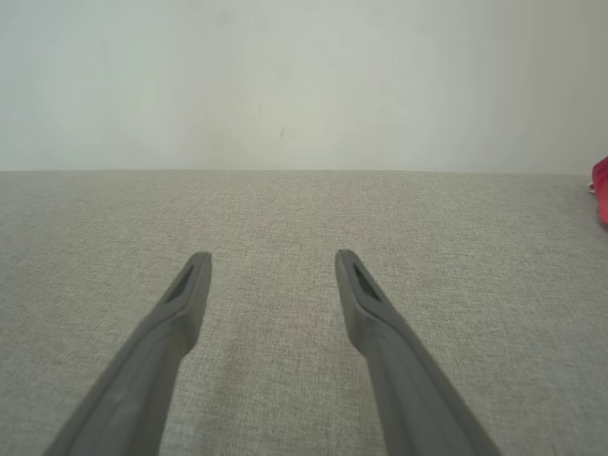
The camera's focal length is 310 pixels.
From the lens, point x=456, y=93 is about 42.4 centimetres away.
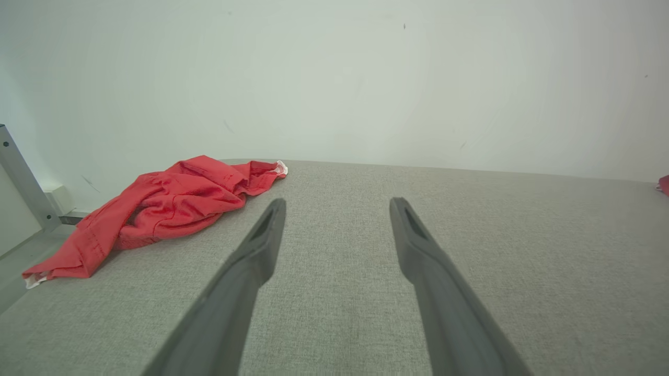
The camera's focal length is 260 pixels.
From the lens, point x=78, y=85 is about 60.4 centimetres away.
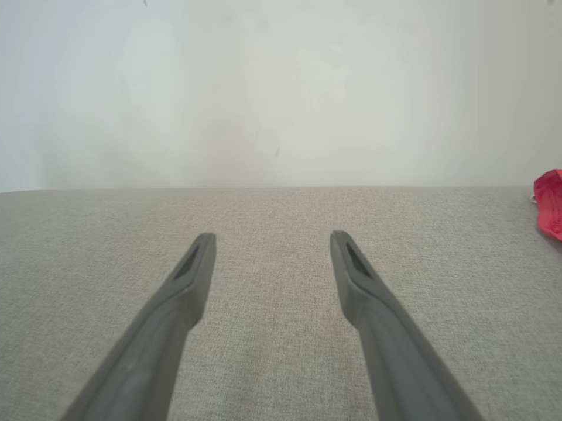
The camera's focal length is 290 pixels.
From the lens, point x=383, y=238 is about 24.7 centimetres away.
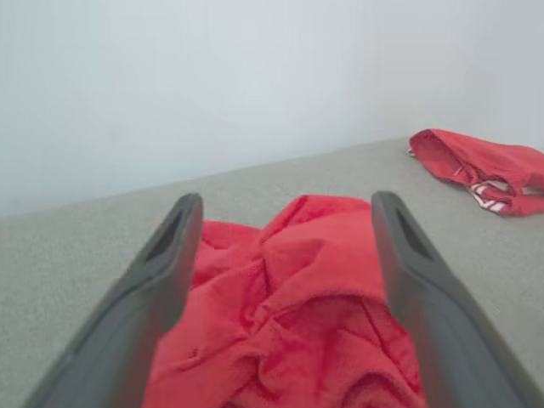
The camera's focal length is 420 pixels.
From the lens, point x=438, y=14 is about 70.3 centimetres away.
